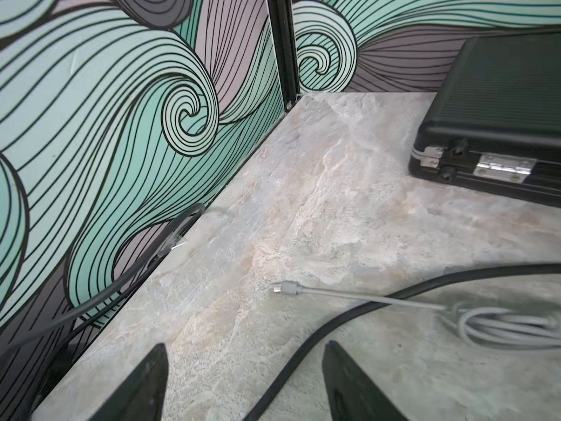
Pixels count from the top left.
Question: In its own camera frame, must the tool tip rise or drop to point straight at the black case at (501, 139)?
Answer: up

Question: The black case: still ahead of the fingertips after they advance 30 cm in the direction they face?
Answer: no

Question: How far apart sideways are the gripper tips and the black case, and in what direction, in centimeters?
Answer: 21.2 cm right

